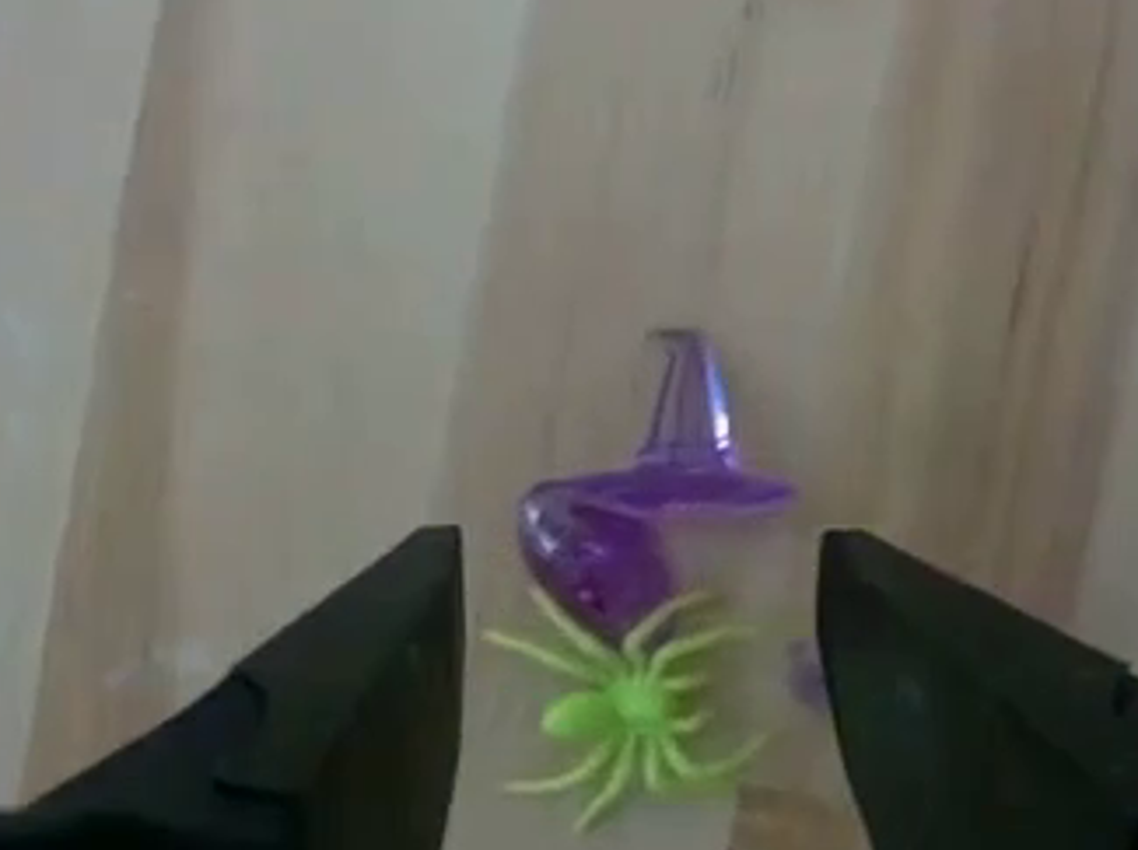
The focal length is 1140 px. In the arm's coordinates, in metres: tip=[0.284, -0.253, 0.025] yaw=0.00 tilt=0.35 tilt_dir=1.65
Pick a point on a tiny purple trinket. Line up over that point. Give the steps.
Tiny purple trinket: pixel (590, 515)
Where the gripper would land: (633, 538)
Error right in the picture ≈ -0.005 m
Error up in the picture ≈ 0.002 m
Picture right, in the arm's axes = (cos(yaw), sin(yaw)) = (cos(0.00), sin(0.00)) = (1.000, 0.000)
Picture up, in the arm's axes = (-sin(yaw), cos(yaw)) = (0.000, 1.000)
Move = error right · picture right + error up · picture up = -0.005 · (1.000, 0.000) + 0.002 · (0.000, 1.000) = (-0.005, 0.002) m
Goal = tip + move = (0.284, -0.253) + (-0.005, 0.002) = (0.279, -0.251) m
Distance to move = √((-0.005)² + 0.002²) = 0.005 m
Lined up already (within 0.02 m)? 0.005 < 0.02, so yes
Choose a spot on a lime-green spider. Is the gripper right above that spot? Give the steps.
Lime-green spider: pixel (628, 715)
Where the gripper would land: (633, 538)
Error right in the picture ≈ 0.000 m
Error up in the picture ≈ -0.022 m
Picture right, in the arm's axes = (cos(yaw), sin(yaw)) = (cos(0.00), sin(0.00)) = (1.000, 0.000)
Picture up, in the arm's axes = (-sin(yaw), cos(yaw)) = (0.000, 1.000)
Move = error right · picture right + error up · picture up = 0.000 · (1.000, 0.000) + (-0.022) · (0.000, 1.000) = (0.000, -0.022) m
Goal = tip + move = (0.284, -0.253) + (0.000, -0.022) = (0.284, -0.275) m
Distance to move = √(0.000² + (-0.022)²) = 0.022 m
Lined up (within 0.02 m)? 0.022 ≥ 0.02, so no
